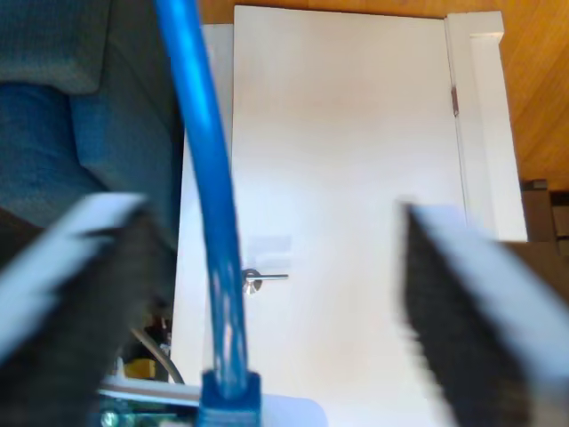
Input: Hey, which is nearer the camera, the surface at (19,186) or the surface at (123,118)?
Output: the surface at (19,186)
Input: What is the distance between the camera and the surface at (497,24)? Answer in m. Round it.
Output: around 2.2 m
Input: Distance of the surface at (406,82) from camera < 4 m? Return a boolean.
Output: true
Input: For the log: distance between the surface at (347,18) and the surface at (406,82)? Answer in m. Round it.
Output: around 0.4 m
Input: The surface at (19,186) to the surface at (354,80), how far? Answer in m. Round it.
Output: around 1.3 m
